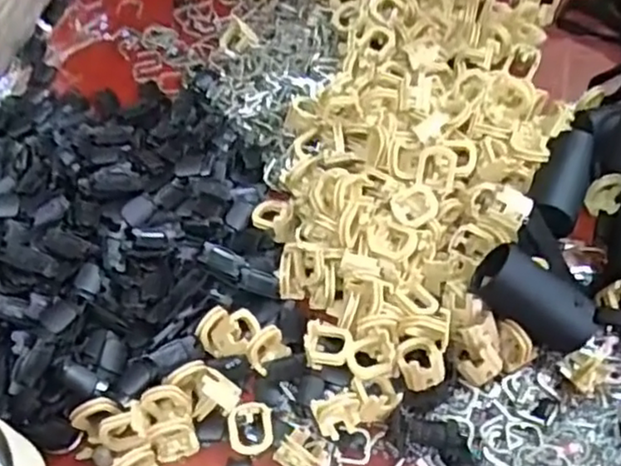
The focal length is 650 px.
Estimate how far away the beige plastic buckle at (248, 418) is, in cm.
32.3
